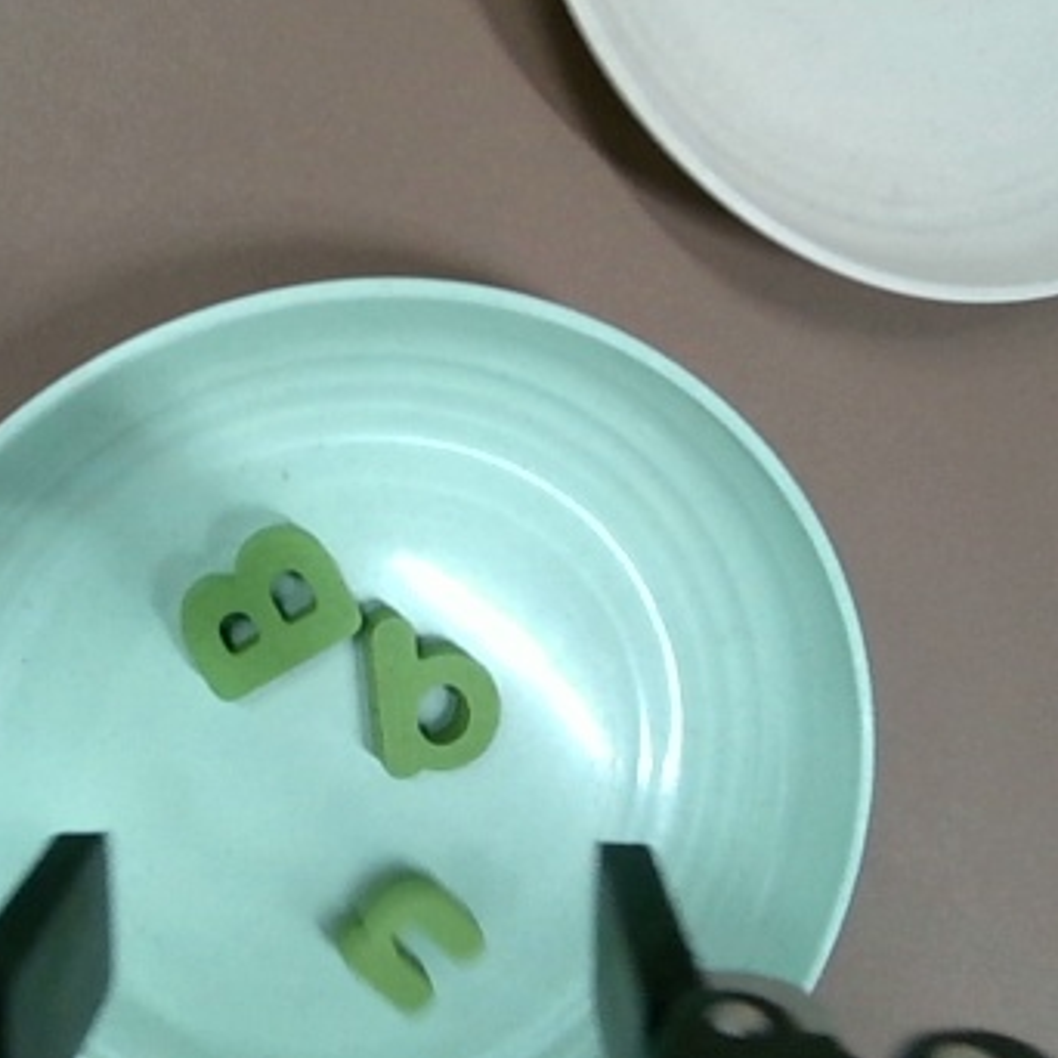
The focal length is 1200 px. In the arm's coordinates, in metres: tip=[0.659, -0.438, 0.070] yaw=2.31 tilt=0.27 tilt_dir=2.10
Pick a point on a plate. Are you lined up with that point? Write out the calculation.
Plate: at (518, 477)
Where the gripper would land: (279, 750)
Gap right in the picture ≈ 0.046 m
Gap up in the picture ≈ 0.051 m
Picture right, in the arm's axes = (cos(yaw), sin(yaw)) = (cos(2.31), sin(2.31)) = (-0.674, 0.739)
Picture up, in the arm's axes = (-sin(yaw), cos(yaw)) = (-0.739, -0.674)
Move = gap right × picture right + gap up × picture up = 0.046 × (-0.674, 0.739) + 0.051 × (-0.739, -0.674) = (-0.069, 0.000) m
Goal = tip + move = (0.659, -0.438) + (-0.069, 0.000) = (0.590, -0.438) m
Distance to move = √((-0.069)² + 0.000²) = 0.069 m
Lined up (within 0.02 m)? 0.069 ≥ 0.02, so no
